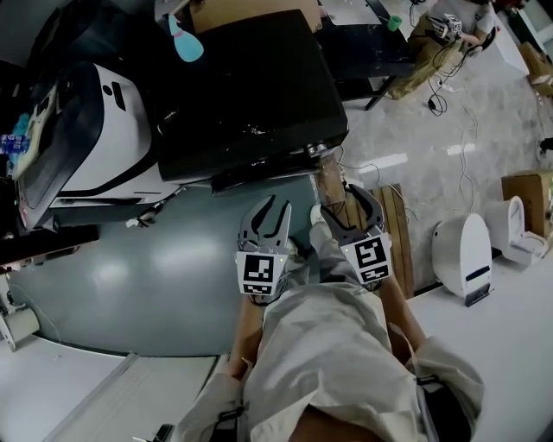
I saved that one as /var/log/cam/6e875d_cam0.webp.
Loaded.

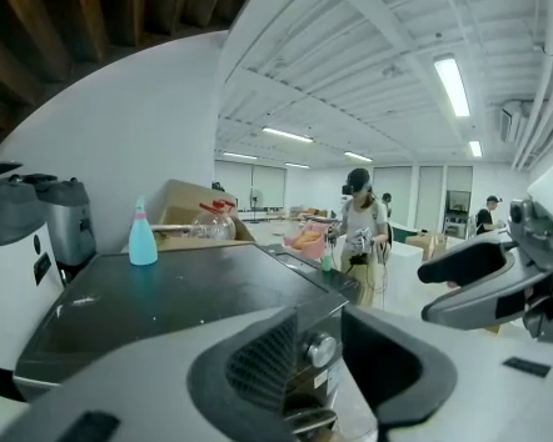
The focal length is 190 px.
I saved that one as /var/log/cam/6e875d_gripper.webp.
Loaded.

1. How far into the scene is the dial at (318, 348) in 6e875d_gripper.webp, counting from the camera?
0.29 m
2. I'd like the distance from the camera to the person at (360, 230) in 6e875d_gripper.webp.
1.40 m
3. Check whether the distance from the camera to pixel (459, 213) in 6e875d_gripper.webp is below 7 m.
yes
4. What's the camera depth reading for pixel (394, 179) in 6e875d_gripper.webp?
4.83 m
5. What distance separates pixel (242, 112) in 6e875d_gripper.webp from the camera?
3.60 m
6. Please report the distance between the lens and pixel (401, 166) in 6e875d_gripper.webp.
4.70 m
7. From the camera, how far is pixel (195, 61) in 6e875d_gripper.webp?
1.32 m
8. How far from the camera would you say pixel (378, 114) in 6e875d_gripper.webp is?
2.75 m
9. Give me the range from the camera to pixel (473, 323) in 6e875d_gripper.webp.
0.08 m
